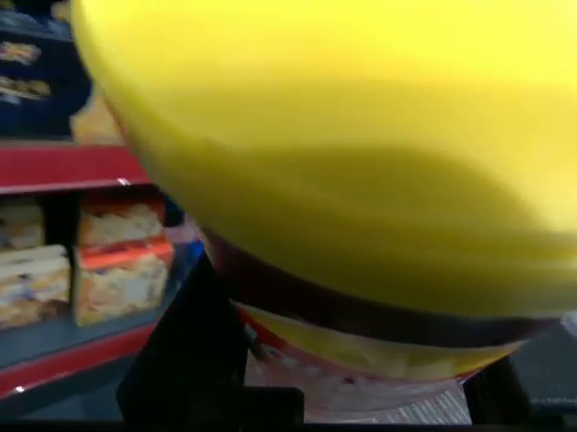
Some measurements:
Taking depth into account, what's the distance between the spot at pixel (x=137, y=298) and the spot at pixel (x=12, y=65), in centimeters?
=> Straight line: 40.8 cm.
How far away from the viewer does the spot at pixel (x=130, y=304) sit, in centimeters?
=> Close to 62.7 cm.
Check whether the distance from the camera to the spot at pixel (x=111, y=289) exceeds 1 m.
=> no
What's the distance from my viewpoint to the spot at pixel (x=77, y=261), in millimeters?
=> That's 565 mm.
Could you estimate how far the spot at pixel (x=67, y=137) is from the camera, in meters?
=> It's 0.344 m away.
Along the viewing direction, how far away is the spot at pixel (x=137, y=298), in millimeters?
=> 626 mm.
